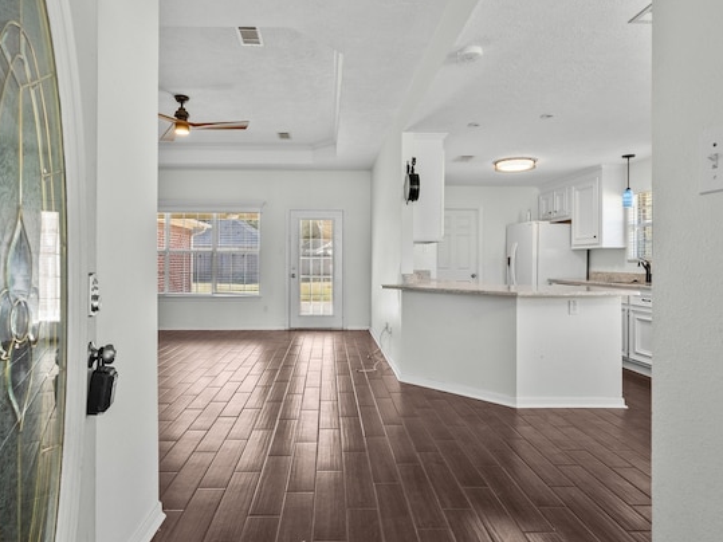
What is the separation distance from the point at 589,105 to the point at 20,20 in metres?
4.02

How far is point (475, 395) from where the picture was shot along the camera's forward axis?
3.85m

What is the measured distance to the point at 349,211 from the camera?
7.54m

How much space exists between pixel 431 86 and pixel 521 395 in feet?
7.87

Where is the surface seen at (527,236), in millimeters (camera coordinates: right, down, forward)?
(2482, -517, 7122)

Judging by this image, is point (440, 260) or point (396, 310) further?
point (440, 260)

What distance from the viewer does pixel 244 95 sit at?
484cm

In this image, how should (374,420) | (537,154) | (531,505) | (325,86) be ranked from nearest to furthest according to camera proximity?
(531,505), (374,420), (325,86), (537,154)

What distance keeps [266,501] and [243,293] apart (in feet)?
18.2

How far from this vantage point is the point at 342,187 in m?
7.53

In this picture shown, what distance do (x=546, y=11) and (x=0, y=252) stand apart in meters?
2.60

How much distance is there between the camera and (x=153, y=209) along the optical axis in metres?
1.86

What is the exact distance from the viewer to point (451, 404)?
364 centimetres

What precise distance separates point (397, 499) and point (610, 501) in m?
0.98

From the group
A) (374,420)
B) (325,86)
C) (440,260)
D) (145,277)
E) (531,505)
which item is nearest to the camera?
(145,277)

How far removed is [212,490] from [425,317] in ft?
8.13

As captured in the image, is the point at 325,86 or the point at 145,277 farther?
the point at 325,86

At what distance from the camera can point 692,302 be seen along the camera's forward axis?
1053 mm

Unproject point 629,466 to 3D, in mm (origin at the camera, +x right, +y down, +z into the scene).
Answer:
(1443, 1052, 2615)

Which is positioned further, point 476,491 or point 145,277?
point 476,491

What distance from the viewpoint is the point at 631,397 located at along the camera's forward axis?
13.3 ft

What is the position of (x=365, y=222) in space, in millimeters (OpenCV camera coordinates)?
(55, -797, 7555)

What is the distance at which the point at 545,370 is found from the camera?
3.68m
